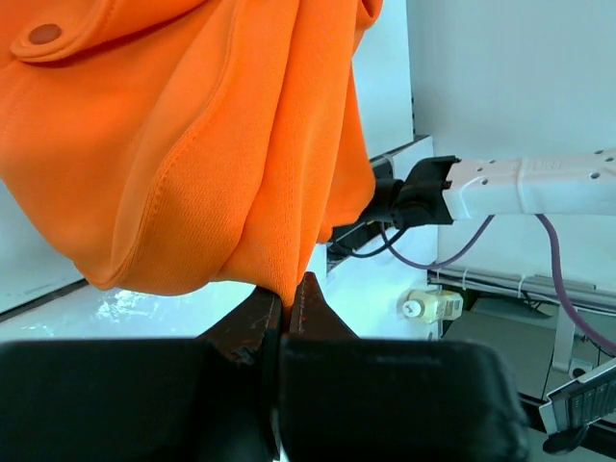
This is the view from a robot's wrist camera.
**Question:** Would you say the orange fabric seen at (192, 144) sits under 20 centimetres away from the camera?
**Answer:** yes

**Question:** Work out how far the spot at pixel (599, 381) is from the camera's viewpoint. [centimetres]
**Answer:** I'd estimate 55.2 centimetres.

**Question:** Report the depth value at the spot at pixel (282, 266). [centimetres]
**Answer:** Roughly 11.3 centimetres.

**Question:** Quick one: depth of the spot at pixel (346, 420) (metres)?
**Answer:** Roughly 0.030 metres from the viewpoint.

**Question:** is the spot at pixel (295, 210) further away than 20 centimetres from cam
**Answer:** no

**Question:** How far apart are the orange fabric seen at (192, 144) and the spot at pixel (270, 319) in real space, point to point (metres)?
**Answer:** roughly 0.057 metres

